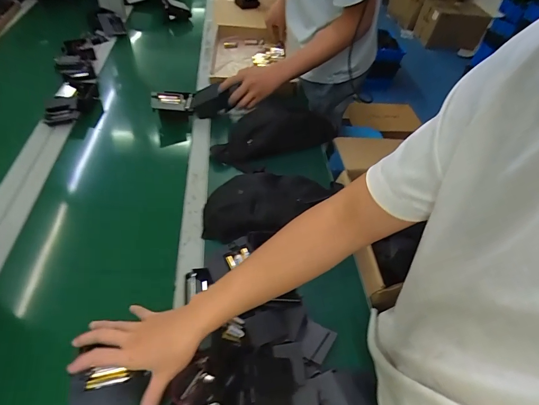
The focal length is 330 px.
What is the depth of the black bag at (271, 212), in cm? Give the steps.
Opposite edges: (202, 218), (342, 185)
True size: about 30.1 cm
Size in pixels = sqrt((342 - 202)^2 + (218 - 185)^2) = 144 px
Distance = focal length * true size / size in pixels = 330 * 30.1 / 144 = 69.0 cm
